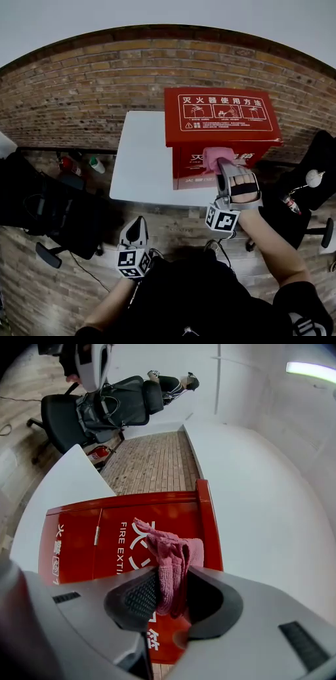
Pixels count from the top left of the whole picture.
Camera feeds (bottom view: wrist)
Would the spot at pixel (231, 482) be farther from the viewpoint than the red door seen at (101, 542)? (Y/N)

Y

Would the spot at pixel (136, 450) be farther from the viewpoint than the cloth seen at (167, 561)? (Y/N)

Y

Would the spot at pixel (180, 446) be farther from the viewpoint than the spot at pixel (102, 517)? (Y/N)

Y

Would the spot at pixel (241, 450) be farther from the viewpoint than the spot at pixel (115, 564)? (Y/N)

Y

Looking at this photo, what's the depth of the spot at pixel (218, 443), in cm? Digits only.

108.7

